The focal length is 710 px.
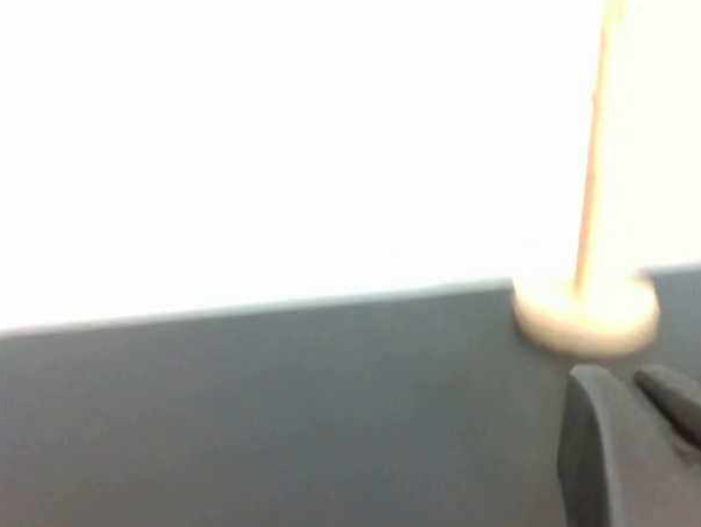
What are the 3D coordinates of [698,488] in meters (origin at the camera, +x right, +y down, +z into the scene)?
(0.039, 0.025, 0.080)

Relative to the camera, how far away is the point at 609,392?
0.344ft

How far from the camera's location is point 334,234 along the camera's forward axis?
0.548 m

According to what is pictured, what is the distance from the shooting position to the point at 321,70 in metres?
0.499

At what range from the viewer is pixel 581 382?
0.370ft

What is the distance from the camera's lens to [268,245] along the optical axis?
0.548 meters

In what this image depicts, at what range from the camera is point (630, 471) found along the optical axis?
84mm

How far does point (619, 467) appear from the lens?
85mm

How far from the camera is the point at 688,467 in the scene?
0.281 ft

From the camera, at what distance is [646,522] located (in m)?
0.073
